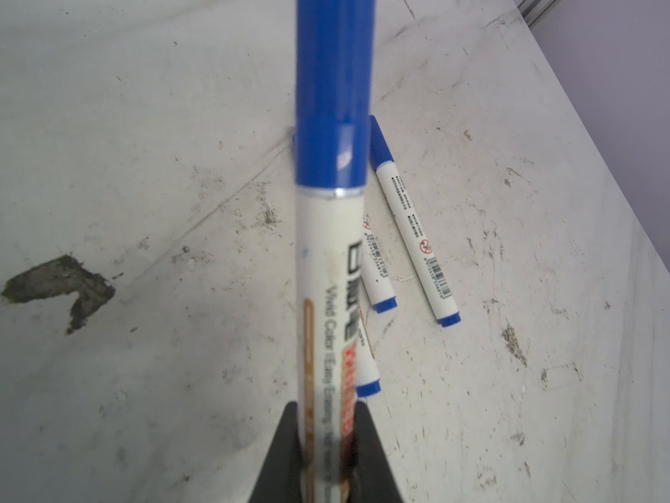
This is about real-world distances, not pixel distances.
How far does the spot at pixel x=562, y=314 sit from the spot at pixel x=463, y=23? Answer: about 12.4 inches
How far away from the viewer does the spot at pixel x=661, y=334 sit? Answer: about 13.2 inches
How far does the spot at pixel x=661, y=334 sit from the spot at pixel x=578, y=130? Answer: about 9.7 inches
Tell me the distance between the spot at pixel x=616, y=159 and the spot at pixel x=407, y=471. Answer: about 21.1 inches
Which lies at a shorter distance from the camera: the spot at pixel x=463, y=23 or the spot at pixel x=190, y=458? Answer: the spot at pixel x=190, y=458
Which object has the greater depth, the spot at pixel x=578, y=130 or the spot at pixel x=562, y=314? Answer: the spot at pixel x=578, y=130
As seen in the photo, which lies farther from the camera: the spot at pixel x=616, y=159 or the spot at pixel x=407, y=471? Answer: the spot at pixel x=616, y=159
